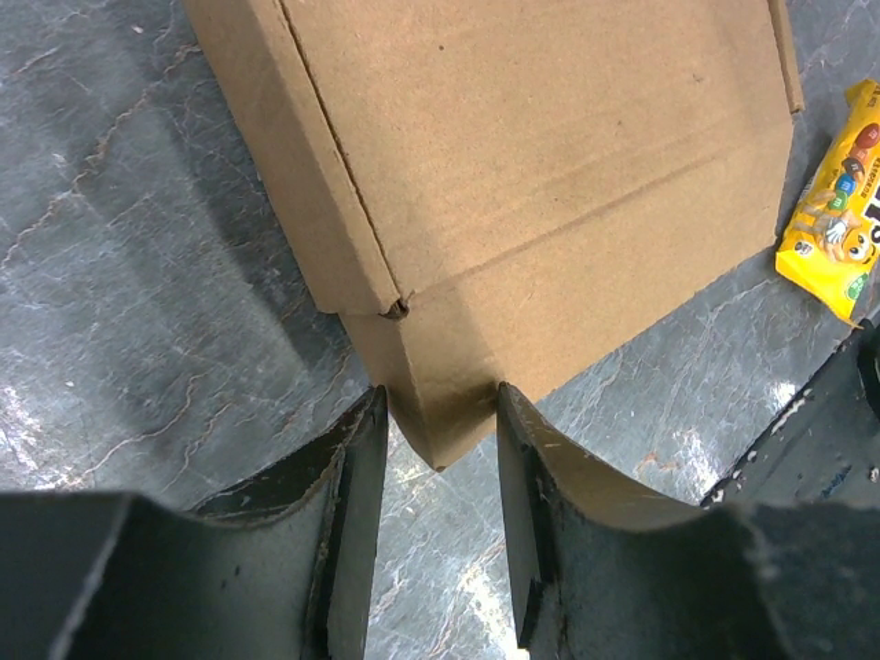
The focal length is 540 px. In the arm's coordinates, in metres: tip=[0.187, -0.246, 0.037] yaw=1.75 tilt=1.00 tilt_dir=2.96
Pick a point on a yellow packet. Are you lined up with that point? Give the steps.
Yellow packet: at (827, 255)
Spot straight below the gripper: (439, 401)
Gap right in the image: about 0.233 m
Gap up in the image: about 0.062 m
Image right, in the arm's axes = (cos(yaw), sin(yaw)) = (cos(1.75), sin(1.75)) = (-0.178, 0.984)
Image up, in the arm's axes = (-sin(yaw), cos(yaw)) = (-0.984, -0.178)
Move = gap right * image right + gap up * image up = 0.233 * (-0.178, 0.984) + 0.062 * (-0.984, -0.178) = (-0.102, 0.218) m
Target = tip + move = (0.187, -0.246) + (-0.102, 0.218) = (0.085, -0.028) m
Distance to move = sqrt((-0.102)^2 + 0.218^2) = 0.241 m
Lined up (within 0.02 m)? 0.241 >= 0.02, so no
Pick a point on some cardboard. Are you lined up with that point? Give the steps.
Cardboard: at (505, 182)
Spot straight below the gripper: (439, 401)
Gap right in the image: about 0.006 m
Gap up in the image: about 0.055 m
Image right, in the arm's axes = (cos(yaw), sin(yaw)) = (cos(1.75), sin(1.75)) = (-0.178, 0.984)
Image up, in the arm's axes = (-sin(yaw), cos(yaw)) = (-0.984, -0.178)
Move = gap right * image right + gap up * image up = 0.006 * (-0.178, 0.984) + 0.055 * (-0.984, -0.178) = (-0.055, -0.004) m
Target = tip + move = (0.187, -0.246) + (-0.055, -0.004) = (0.132, -0.250) m
Distance to move = sqrt((-0.055)^2 + (-0.004)^2) = 0.055 m
Lined up (within 0.02 m)? 0.055 >= 0.02, so no
